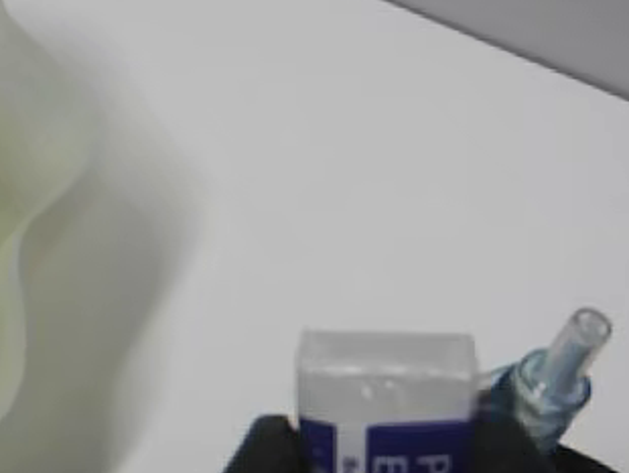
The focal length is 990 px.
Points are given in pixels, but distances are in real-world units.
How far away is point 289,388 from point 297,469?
15.6 centimetres

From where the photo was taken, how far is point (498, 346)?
25.9 cm

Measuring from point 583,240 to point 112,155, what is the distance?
0.141 m

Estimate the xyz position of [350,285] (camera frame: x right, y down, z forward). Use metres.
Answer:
(0.010, 0.013, 0.273)

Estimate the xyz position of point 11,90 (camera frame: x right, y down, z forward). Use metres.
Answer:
(-0.084, -0.040, 0.289)

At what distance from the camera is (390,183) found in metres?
0.291

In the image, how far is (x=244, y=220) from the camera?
11.33 inches

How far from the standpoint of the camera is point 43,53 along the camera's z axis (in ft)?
0.936

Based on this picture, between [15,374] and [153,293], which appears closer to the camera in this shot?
[15,374]

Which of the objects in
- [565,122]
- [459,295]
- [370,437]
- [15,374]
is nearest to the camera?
[370,437]

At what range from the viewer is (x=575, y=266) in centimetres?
26.9

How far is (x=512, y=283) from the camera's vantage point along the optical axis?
0.269m

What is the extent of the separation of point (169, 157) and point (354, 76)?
0.063 meters

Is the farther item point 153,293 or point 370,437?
point 153,293

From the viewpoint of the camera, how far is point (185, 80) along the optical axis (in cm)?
32.1

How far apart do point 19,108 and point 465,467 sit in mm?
216

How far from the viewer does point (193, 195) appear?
29.4 cm

